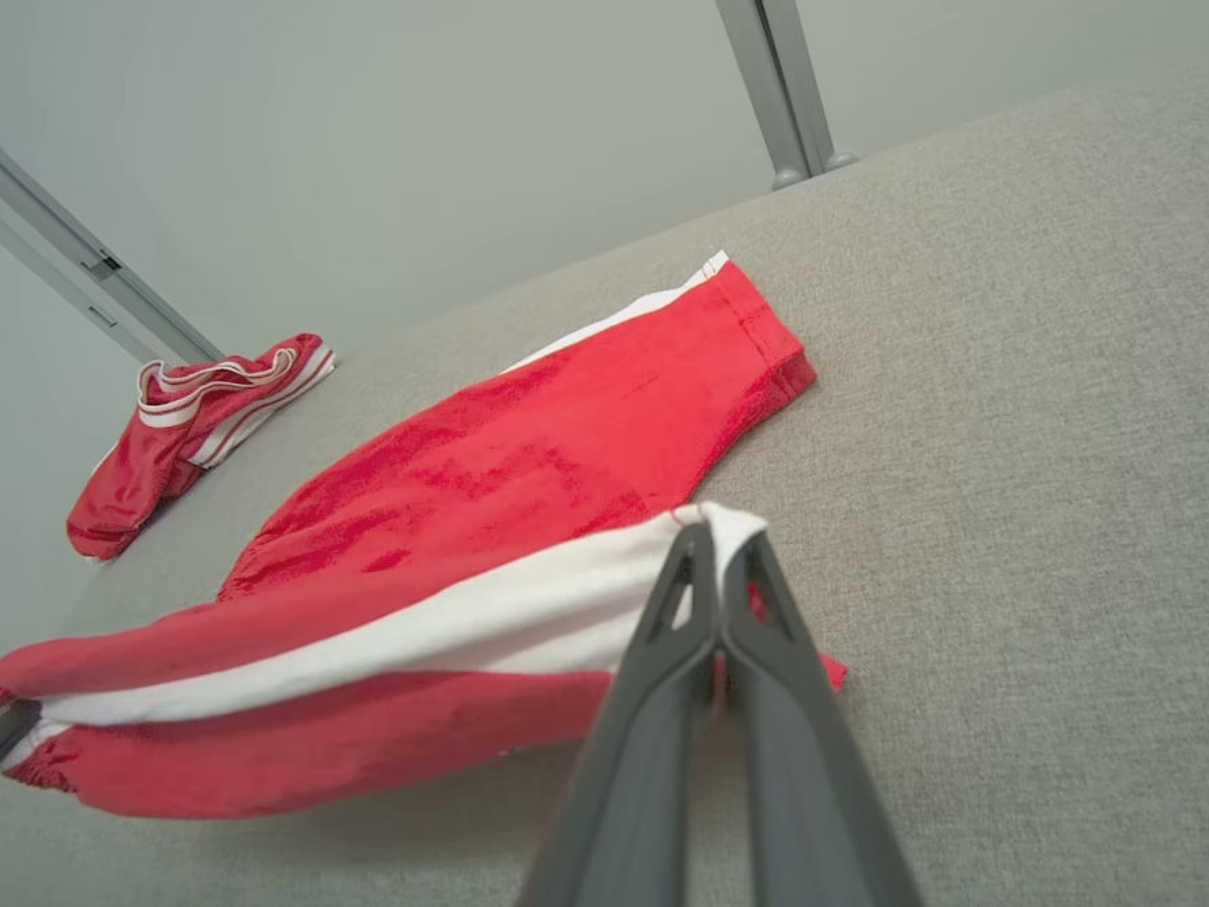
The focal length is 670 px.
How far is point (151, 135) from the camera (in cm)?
85.0
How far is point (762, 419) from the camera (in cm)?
31.0
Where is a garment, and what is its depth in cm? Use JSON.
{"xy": [403, 647], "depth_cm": 17.6}
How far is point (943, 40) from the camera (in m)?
0.671
